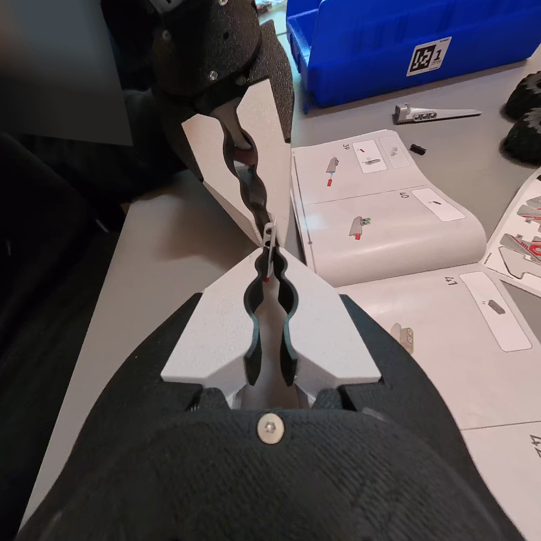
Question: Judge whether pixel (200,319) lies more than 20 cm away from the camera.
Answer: no

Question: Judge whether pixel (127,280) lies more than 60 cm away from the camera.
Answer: no

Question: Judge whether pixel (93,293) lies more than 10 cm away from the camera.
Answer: yes

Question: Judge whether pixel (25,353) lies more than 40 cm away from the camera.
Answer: no

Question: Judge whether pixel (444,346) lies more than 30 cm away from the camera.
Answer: no

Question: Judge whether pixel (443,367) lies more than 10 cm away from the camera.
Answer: yes

